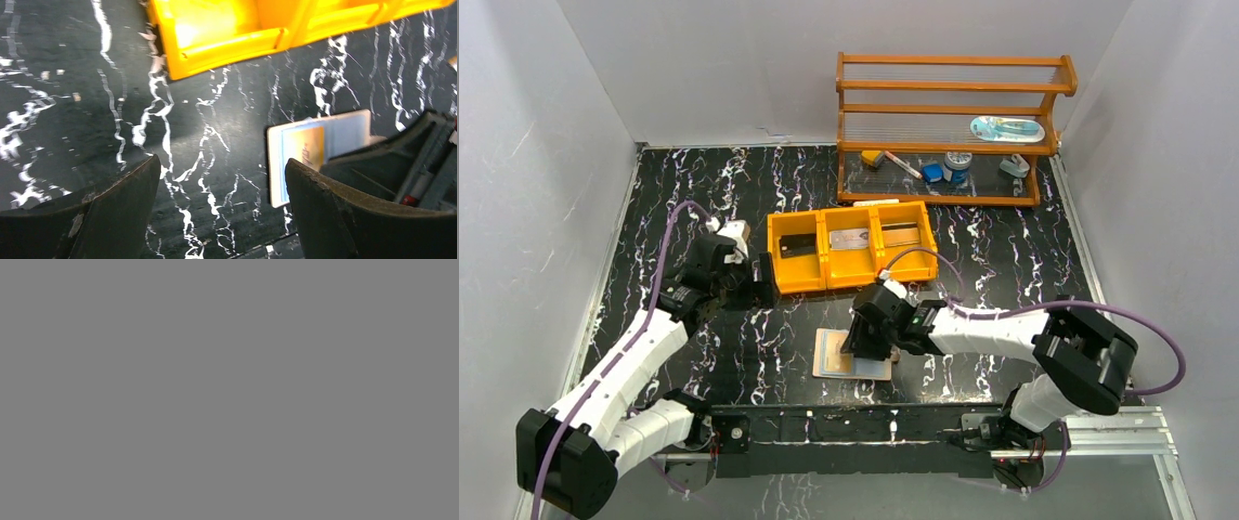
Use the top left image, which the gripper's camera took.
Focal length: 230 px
Operator: If the hand keeps moving straight where it points, how far until the fingertips are level with the holder at [344, 130] (inches)? Roughly is fine.
Robot: 5
Operator: Estimate the left/right move needed to align the gripper with the holder at [344, 130]. Use inches. Roughly is fine. Positive means right.
Robot: 6
